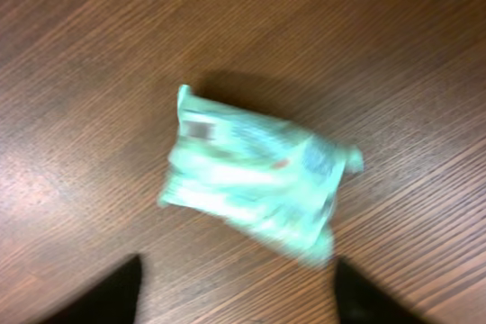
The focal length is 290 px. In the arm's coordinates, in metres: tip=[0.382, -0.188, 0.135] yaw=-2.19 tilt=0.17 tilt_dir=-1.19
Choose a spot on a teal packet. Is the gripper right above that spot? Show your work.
Teal packet: at (256, 170)
Spot straight below the gripper: (223, 167)
Error right in the picture ≈ 0.022 m
Error up in the picture ≈ -0.003 m
Picture right, in the arm's axes = (cos(yaw), sin(yaw)) = (cos(-2.19), sin(-2.19)) = (-0.580, -0.814)
Picture up, in the arm's axes = (-sin(yaw), cos(yaw)) = (0.814, -0.580)
Move = error right · picture right + error up · picture up = 0.022 · (-0.580, -0.814) + (-0.003) · (0.814, -0.580) = (-0.015, -0.016) m
Target = tip + move = (0.382, -0.188) + (-0.015, -0.016) = (0.367, -0.204) m
Length of the move = √((-0.015)² + (-0.016)²) = 0.022 m
Lined up (within 0.02 m)? 0.022 ≥ 0.02, so no
